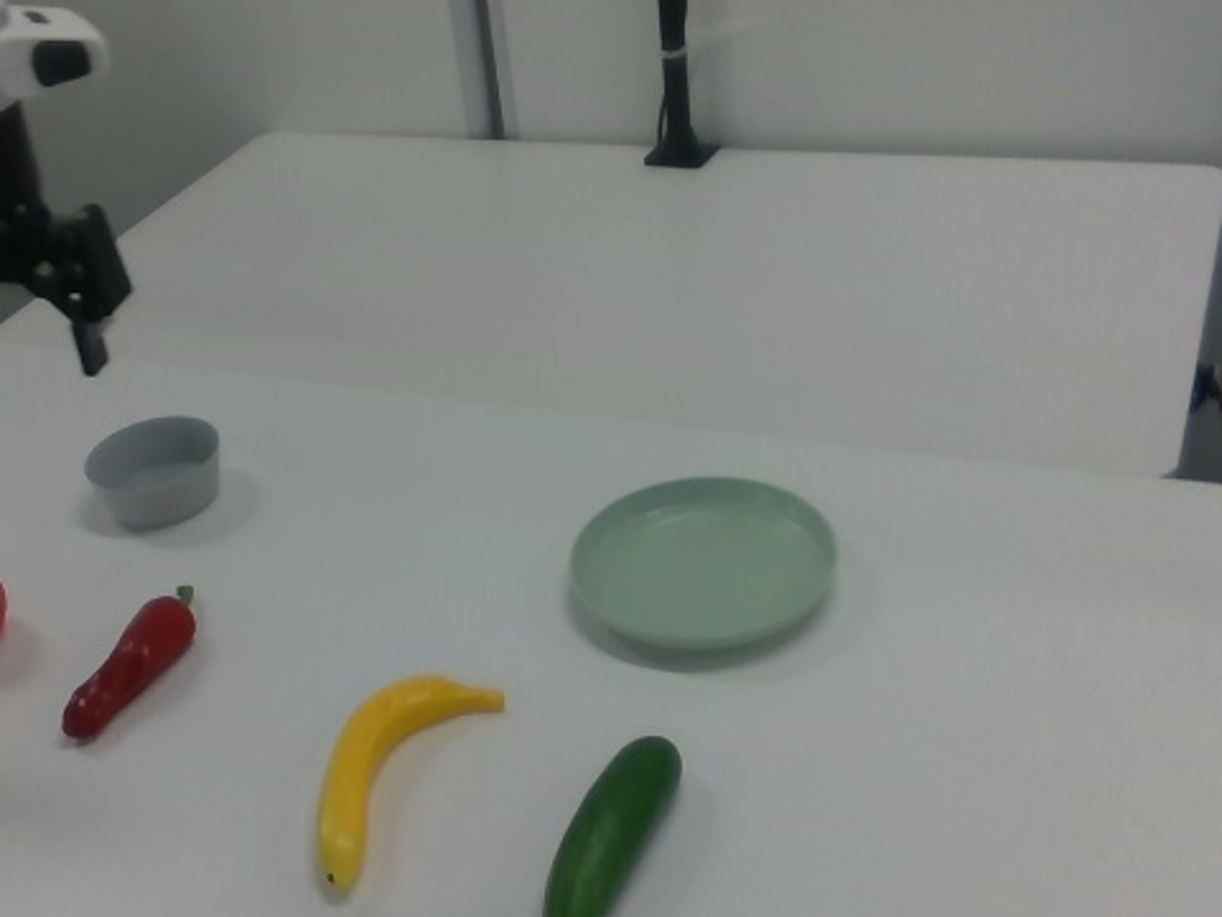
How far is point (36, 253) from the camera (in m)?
0.886
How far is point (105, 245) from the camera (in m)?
0.890
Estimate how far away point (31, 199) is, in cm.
87.2
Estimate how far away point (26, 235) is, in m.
0.878
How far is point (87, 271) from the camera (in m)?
0.881
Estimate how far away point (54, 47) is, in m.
0.833
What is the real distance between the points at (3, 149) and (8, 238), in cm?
5.8
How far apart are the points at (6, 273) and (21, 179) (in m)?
0.063
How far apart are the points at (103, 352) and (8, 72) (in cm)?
17.7
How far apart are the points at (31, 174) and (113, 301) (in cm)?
8.4
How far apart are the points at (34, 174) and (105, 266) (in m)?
0.064
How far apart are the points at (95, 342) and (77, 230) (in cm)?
7.9
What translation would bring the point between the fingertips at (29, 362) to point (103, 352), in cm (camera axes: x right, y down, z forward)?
5.1, -0.4, -2.6
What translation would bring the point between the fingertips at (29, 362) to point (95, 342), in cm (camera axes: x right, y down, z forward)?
4.8, -1.0, -3.2
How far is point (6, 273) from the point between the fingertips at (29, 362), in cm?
7.1
